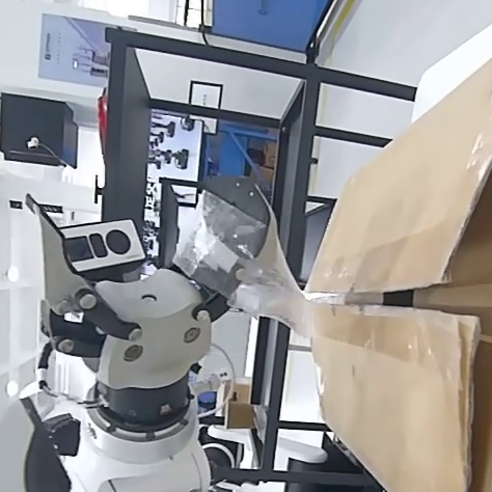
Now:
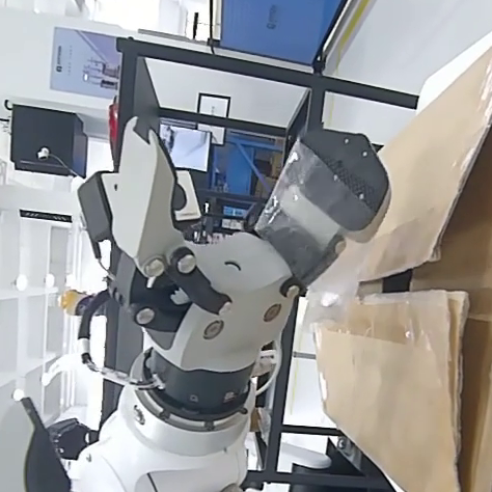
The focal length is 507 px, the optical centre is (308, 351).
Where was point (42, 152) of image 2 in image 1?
[31, 141]
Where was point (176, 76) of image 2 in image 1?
[167, 66]
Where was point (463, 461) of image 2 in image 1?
out of view
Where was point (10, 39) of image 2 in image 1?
out of view
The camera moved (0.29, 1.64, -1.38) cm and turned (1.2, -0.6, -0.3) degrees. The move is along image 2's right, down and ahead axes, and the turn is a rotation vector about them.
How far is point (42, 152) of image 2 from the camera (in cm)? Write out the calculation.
Same point in image 1: (31, 141)
Lens distortion: too large to triangulate
Depth ≈ 372.8 cm
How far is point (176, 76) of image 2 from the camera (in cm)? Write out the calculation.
Same point in image 1: (167, 66)
Lens distortion: too large to triangulate
Depth ≈ 319.4 cm
